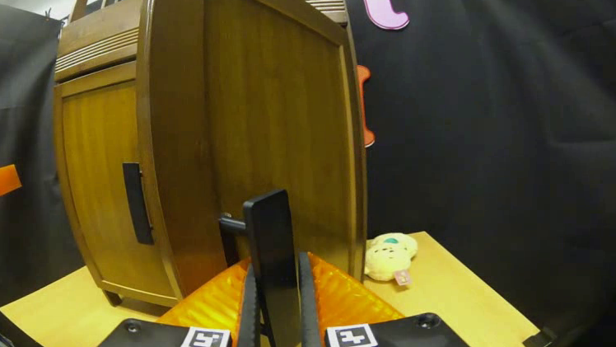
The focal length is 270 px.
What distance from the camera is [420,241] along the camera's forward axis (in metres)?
0.85

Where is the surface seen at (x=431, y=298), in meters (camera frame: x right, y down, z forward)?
(0.302, 0.344, 0.515)

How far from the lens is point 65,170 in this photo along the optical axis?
0.33 m

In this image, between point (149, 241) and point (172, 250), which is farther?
point (149, 241)

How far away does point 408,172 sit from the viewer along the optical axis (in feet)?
2.89

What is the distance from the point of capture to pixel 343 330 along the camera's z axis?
0.246 ft

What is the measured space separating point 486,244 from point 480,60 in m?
0.79

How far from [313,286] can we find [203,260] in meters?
0.06

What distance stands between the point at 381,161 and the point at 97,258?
87.4 cm

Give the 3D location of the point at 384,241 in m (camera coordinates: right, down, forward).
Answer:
(0.227, 0.231, 0.735)

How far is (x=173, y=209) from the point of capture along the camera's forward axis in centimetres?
11.6

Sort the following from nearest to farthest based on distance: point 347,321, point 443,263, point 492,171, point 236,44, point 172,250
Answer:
1. point 347,321
2. point 172,250
3. point 236,44
4. point 443,263
5. point 492,171

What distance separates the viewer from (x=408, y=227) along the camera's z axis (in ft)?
3.05

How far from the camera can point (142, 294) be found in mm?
407

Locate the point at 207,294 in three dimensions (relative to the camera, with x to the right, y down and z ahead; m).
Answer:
(-0.042, 0.063, 0.100)

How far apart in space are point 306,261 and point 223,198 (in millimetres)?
62

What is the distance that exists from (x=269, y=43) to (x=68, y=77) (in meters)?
0.43

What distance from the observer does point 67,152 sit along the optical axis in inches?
13.01

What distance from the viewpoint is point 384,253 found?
67.0 cm

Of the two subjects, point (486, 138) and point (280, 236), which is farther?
point (486, 138)

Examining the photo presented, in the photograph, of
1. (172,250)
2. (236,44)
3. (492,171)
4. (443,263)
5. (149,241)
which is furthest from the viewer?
(492,171)

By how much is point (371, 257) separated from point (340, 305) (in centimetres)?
63.5

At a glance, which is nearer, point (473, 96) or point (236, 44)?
point (236, 44)
